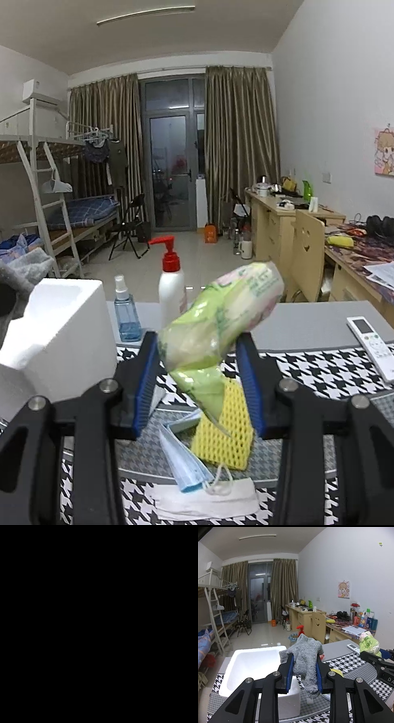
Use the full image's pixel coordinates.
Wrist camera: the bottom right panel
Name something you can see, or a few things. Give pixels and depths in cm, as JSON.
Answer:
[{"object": "grey knit glove", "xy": [306, 659], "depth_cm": 10.1}]

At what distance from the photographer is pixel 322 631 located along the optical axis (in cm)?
122.7

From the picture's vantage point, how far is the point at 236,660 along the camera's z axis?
21.8 cm

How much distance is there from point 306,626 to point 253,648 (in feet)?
4.343

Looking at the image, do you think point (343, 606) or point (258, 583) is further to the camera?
point (258, 583)

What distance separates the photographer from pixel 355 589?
119.1cm

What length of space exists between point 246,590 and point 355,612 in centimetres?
370.4

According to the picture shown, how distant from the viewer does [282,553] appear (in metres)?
3.149

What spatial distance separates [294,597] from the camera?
3818 mm

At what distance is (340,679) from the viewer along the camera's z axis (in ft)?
0.202

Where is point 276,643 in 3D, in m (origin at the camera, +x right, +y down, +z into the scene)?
(-0.472, 0.440, 2.167)

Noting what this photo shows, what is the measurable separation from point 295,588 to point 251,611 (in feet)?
6.814

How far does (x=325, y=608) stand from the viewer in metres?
2.078

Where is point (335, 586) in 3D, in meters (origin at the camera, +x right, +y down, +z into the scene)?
(0.768, -0.803, 1.640)

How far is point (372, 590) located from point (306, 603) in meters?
2.335

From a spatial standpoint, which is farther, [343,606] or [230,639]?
[230,639]

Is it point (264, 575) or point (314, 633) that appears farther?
point (264, 575)

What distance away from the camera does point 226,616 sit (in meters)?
2.633
